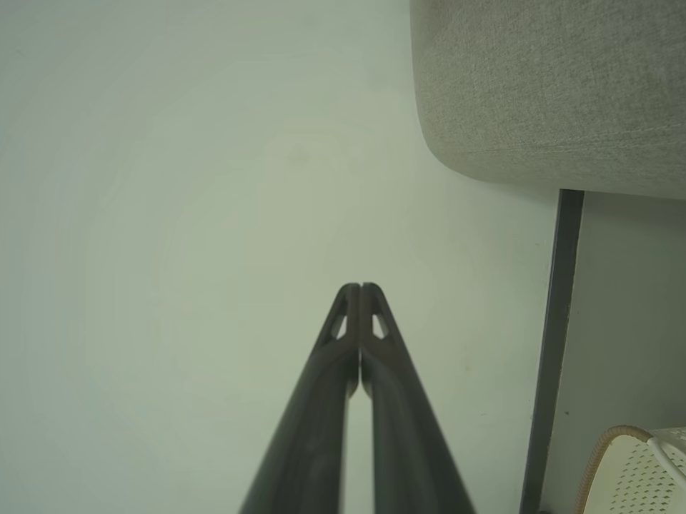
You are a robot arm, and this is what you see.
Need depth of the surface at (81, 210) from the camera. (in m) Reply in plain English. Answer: The z-distance from the camera to the surface at (81, 210) is 0.551 m.
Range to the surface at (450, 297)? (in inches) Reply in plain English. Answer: The depth of the surface at (450, 297) is 24.9 in.
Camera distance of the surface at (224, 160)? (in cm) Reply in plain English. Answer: The surface at (224, 160) appears at a camera distance of 55.4 cm.
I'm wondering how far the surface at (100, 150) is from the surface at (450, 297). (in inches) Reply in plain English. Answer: The surface at (100, 150) lies at a distance from the surface at (450, 297) of about 23.7 in.
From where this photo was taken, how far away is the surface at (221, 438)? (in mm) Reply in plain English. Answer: The surface at (221, 438) lies at roughly 668 mm from the camera.
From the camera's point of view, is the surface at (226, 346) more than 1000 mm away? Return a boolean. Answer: False
